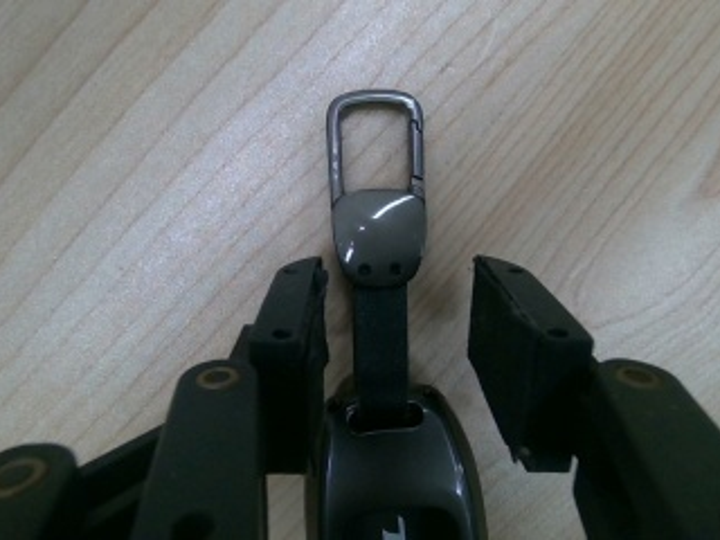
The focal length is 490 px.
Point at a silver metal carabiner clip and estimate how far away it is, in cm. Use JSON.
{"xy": [379, 228], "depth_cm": 8.8}
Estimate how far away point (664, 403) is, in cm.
6.3
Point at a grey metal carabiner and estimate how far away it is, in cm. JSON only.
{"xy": [392, 97], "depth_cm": 10.5}
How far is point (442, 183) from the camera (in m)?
0.114
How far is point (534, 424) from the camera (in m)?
0.075
